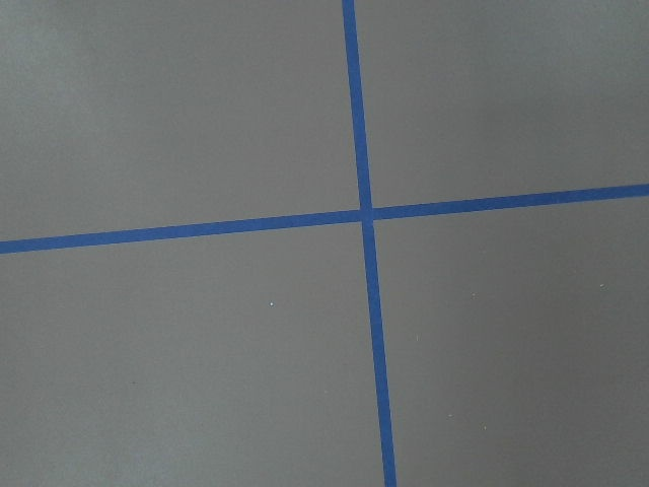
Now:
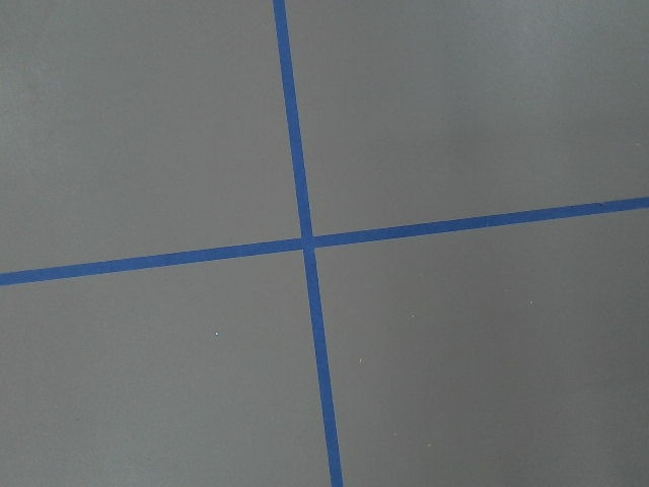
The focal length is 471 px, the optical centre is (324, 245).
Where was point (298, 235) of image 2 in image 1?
[357, 207]
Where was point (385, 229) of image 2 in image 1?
[448, 203]
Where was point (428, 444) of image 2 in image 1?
[484, 427]
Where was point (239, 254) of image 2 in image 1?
[296, 224]
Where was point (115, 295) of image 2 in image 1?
[171, 262]
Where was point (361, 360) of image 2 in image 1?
[417, 337]
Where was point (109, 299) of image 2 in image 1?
[165, 265]
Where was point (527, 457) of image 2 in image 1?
[588, 445]
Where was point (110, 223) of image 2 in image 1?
[167, 189]
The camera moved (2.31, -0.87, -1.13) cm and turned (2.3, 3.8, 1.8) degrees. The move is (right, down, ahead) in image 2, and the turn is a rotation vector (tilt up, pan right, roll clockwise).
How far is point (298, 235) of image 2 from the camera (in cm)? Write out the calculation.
Match in image 1: (357, 207)
Lens distortion: small
Corrected for the turn = (357, 207) rotated by (-2.3, -3.8, -1.8) degrees = (325, 226)
Disparity in x = 325 - 298 = 27 px
Pixels from centre = 325 - 324 = 1 px
Depth = (focal length * move right - pixels from centre * move ahead) / disparity = (471 * 2.31 - 1 * (-1.13)) / 27 = (1088.01 - (-1.13)) / 27 = 1089.14 / 27 = 40.3 cm
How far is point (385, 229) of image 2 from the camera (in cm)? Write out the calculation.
Match in image 1: (448, 203)
Lens distortion: small
Corrected for the turn = (448, 203) rotated by (-2.3, -3.8, -1.8) degrees = (414, 219)
Disparity in x = 414 - 385 = 29 px
Pixels from centre = 414 - 324 = 90 px
Depth = (focal length * move right - pixels from centre * move ahead) / disparity = (471 * 2.31 - 90 * (-1.13)) / 29 = (1088.01 - (-101.7)) / 29 = 1189.71 / 29 = 41.0 cm
